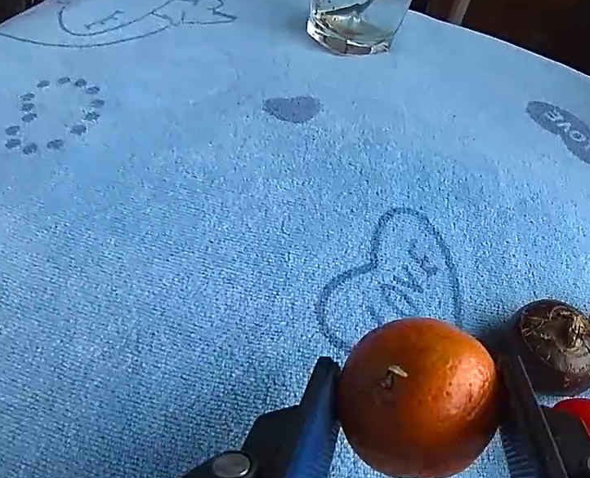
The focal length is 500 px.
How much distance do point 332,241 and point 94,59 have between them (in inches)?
7.25

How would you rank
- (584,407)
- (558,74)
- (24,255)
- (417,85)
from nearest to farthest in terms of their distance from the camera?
(584,407)
(24,255)
(417,85)
(558,74)

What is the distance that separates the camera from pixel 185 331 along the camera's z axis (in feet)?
0.540

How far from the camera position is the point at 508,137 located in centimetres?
29.7

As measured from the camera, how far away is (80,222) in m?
0.186

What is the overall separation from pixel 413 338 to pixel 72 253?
132 mm

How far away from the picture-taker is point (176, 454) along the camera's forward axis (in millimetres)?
135

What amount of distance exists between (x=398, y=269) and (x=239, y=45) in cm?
20.0

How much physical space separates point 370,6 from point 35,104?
0.232 metres

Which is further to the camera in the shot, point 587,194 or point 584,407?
point 587,194

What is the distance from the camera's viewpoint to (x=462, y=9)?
1588 mm

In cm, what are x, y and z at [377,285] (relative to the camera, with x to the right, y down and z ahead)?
(3.2, 1.8, 19.4)

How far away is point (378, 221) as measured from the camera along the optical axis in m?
0.218

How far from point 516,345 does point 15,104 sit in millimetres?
258

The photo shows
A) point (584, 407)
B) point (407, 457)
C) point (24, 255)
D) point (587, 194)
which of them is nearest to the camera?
point (407, 457)

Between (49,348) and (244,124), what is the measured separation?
0.147 meters

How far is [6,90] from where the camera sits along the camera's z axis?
9.10 inches

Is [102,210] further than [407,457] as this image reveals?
Yes

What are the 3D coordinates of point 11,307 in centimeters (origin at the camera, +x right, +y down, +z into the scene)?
(-10.1, 2.3, 15.5)

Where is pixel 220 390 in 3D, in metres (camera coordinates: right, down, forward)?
(-0.025, 0.047, 0.153)

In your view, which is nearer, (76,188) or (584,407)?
(584,407)

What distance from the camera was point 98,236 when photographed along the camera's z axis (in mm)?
184

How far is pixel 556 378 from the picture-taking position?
158mm
